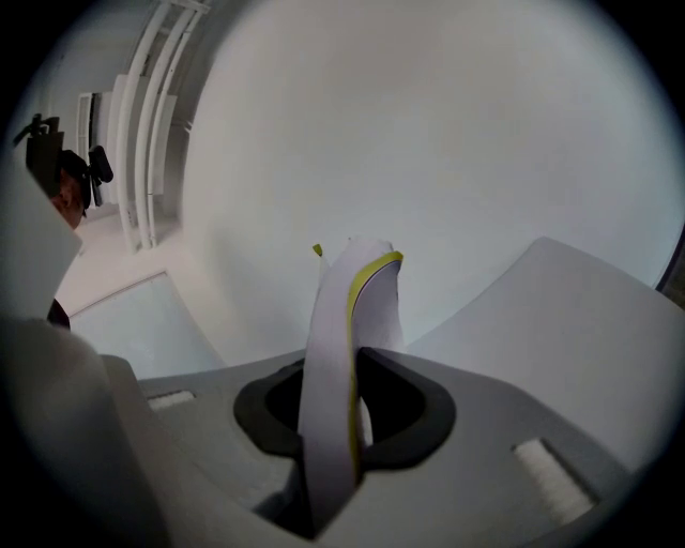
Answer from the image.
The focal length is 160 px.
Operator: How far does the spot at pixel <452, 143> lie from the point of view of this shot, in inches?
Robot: Around 10.0 inches.
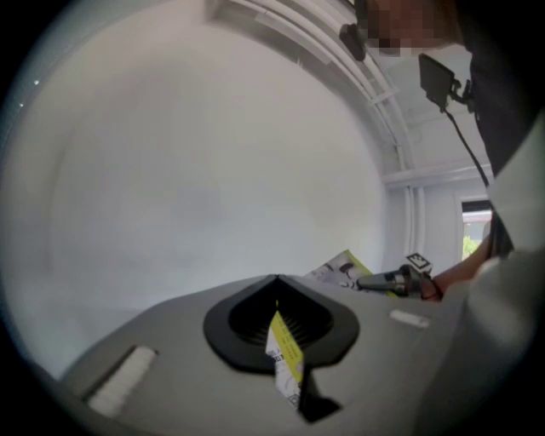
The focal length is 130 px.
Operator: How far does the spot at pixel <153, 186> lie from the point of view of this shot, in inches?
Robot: Around 10.5 inches.
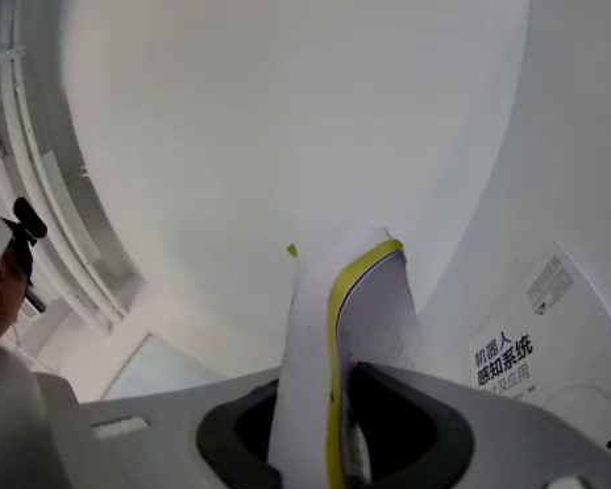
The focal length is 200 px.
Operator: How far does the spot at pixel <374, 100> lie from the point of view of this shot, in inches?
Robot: Around 11.3 inches.
